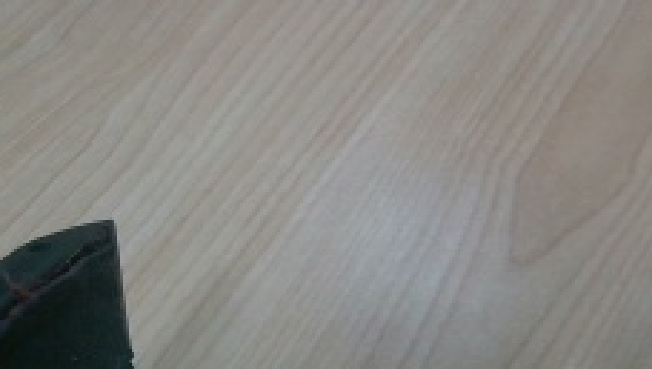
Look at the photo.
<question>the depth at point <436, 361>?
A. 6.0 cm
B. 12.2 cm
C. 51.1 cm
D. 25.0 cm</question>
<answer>B.</answer>
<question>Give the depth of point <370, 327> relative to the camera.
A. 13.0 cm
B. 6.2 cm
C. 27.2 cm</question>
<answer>A.</answer>
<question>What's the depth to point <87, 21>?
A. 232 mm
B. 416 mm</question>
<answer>A.</answer>
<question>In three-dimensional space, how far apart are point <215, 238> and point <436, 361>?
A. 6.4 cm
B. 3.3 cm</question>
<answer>A.</answer>
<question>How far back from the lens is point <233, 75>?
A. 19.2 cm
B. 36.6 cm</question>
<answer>A.</answer>
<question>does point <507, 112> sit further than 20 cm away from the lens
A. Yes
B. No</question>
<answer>B.</answer>
